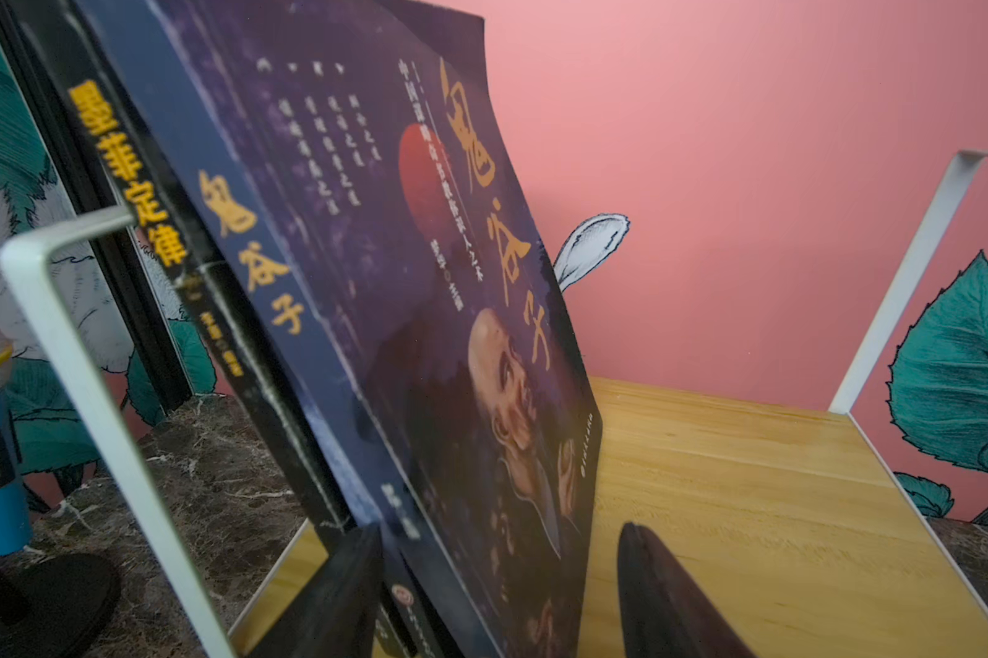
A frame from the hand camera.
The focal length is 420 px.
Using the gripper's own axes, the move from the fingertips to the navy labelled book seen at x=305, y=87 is 44 mm to the left, 87 mm up and 51 mm forward.
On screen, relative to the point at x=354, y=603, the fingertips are higher.
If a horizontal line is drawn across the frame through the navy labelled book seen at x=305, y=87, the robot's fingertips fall below it.
